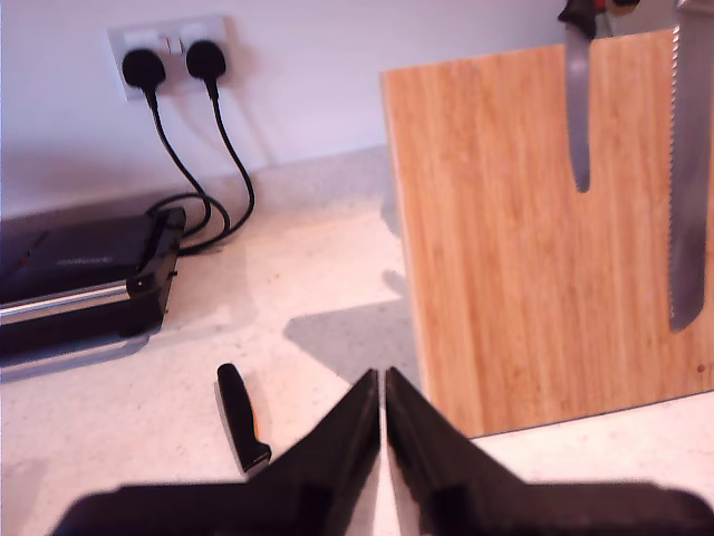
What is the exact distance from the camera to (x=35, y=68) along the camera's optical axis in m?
0.618

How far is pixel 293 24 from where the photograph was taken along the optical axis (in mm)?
664

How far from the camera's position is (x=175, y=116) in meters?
0.680

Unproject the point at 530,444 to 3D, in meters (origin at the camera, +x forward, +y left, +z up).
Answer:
(0.385, -0.122, -0.127)

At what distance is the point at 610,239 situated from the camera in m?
0.364

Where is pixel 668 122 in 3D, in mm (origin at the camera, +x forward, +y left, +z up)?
(353, -208, 109)

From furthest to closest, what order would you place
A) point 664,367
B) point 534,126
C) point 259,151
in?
point 259,151 → point 664,367 → point 534,126

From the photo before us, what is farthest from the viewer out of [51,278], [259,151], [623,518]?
[259,151]

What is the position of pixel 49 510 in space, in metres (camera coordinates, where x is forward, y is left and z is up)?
(0.383, 0.242, -0.177)

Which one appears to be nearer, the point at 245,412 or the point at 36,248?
the point at 245,412

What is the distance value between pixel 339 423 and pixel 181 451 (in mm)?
372

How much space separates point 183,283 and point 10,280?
197 mm

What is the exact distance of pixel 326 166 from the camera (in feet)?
2.476

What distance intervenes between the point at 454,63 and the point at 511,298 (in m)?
0.164

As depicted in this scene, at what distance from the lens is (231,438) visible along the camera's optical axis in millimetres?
426

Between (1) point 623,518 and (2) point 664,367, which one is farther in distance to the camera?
(2) point 664,367

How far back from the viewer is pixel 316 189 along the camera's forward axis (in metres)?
0.766

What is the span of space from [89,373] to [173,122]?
346 mm

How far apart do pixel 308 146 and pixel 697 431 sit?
0.579m

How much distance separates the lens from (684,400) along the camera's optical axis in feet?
1.331

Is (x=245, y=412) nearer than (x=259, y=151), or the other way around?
(x=245, y=412)

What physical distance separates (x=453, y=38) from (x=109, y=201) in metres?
0.534

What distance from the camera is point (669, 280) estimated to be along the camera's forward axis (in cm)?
38.1
